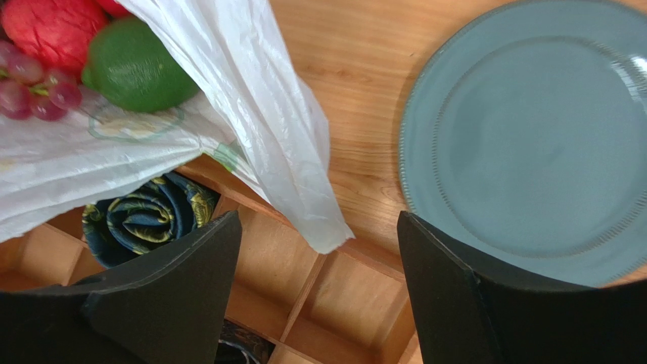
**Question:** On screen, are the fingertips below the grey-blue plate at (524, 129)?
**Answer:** Yes.

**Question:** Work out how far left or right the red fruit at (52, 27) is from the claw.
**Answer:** Maybe 0.179 m to the left.

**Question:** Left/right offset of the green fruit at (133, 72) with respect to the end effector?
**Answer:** For the green fruit at (133, 72): 0.125 m to the left.

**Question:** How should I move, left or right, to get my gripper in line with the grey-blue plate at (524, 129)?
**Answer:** That's right.

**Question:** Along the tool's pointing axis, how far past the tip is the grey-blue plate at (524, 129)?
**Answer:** Something like 0.109 m.

